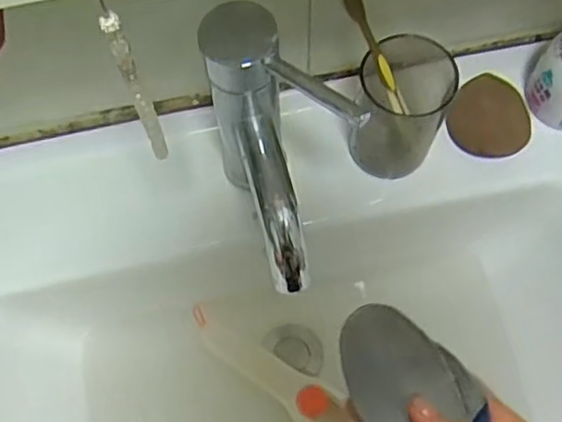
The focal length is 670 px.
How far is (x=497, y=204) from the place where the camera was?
1.971ft

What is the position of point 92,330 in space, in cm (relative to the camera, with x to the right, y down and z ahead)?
(-16.7, 10.6, 58.8)

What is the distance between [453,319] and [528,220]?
0.117 meters

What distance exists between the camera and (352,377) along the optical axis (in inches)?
16.11

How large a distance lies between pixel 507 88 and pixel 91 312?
1.335 feet

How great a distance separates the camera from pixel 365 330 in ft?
1.365

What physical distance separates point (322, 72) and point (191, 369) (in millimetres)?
286

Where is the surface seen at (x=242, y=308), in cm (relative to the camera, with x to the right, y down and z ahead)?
(-3.6, 9.1, 62.1)

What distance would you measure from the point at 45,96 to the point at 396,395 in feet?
1.188

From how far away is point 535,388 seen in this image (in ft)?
1.926

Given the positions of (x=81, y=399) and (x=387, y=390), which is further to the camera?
(x=81, y=399)

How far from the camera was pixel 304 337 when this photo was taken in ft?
2.033

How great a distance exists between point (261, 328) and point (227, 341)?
3.3 centimetres

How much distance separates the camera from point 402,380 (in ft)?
1.331

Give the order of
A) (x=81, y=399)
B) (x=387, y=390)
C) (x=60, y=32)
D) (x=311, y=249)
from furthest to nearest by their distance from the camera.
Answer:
(x=311, y=249)
(x=81, y=399)
(x=60, y=32)
(x=387, y=390)

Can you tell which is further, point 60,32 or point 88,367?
point 88,367

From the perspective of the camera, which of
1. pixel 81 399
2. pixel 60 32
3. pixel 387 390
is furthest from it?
pixel 81 399

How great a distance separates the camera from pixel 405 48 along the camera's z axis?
1.591 feet

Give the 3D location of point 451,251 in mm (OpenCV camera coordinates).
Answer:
(161, 38, 631)

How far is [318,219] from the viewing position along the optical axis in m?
0.654

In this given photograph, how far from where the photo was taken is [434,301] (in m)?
0.639

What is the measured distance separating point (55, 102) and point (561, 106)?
0.412 metres

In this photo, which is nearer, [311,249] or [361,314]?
[361,314]
